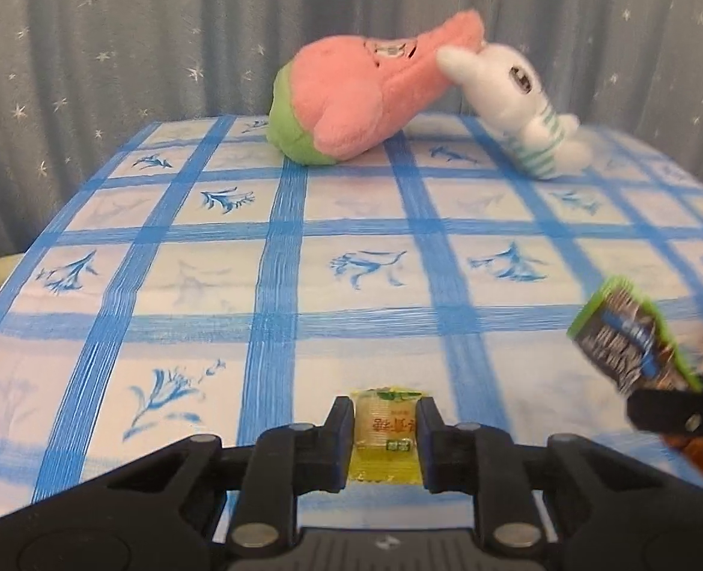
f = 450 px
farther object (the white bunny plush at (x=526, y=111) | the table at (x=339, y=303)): The white bunny plush.
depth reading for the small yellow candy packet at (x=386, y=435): 13.1 centimetres.
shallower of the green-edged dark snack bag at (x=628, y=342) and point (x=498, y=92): The green-edged dark snack bag at (x=628, y=342).
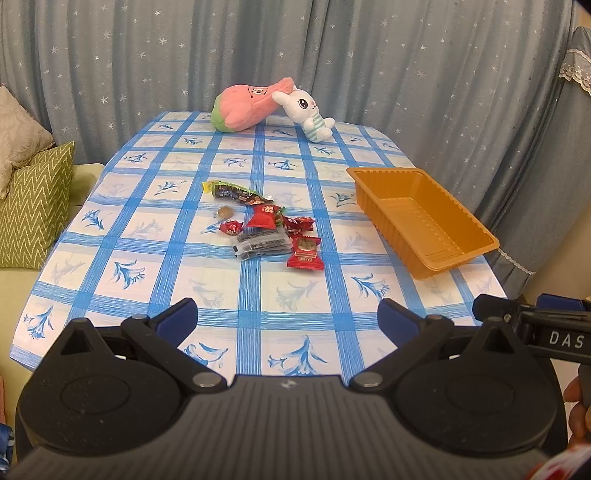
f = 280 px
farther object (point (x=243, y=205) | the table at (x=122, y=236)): Point (x=243, y=205).
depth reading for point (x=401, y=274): 41.2 centimetres.
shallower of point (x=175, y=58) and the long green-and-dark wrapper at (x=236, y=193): The long green-and-dark wrapper at (x=236, y=193).
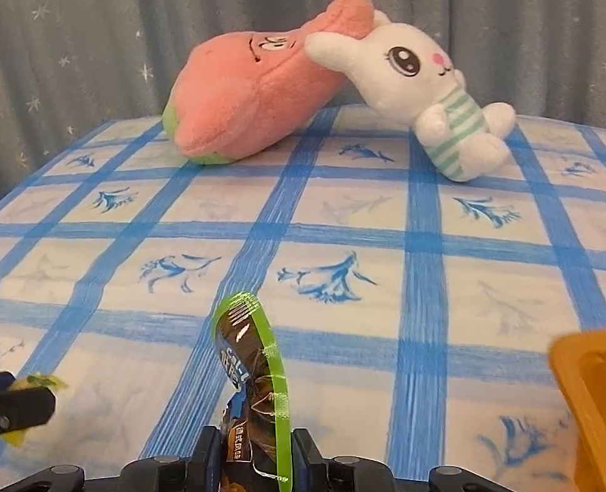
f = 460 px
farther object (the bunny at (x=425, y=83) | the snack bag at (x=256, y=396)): The bunny.
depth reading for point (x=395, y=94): 36.7 centimetres.
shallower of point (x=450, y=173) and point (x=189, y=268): Point (x=189, y=268).
